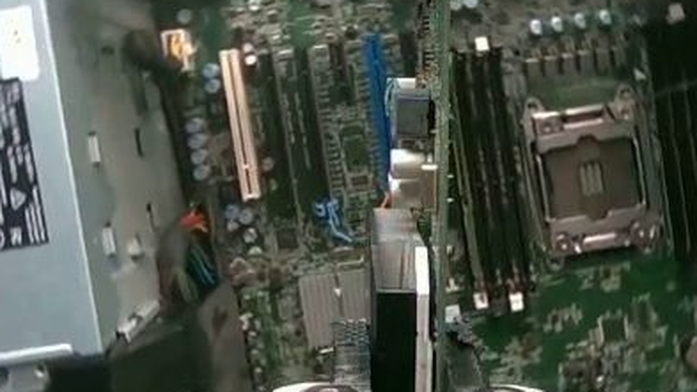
the motherboard located at (603, 270) z-depth: 41.4 centimetres.
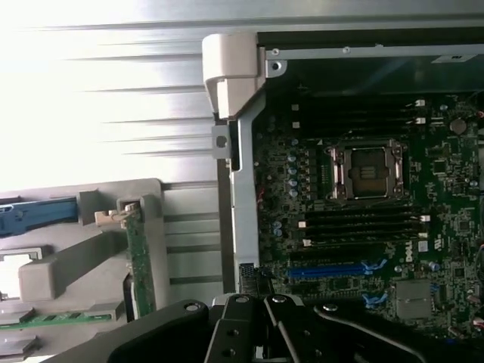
the CPU socket located at (367, 166) z-depth: 35.6 centimetres.
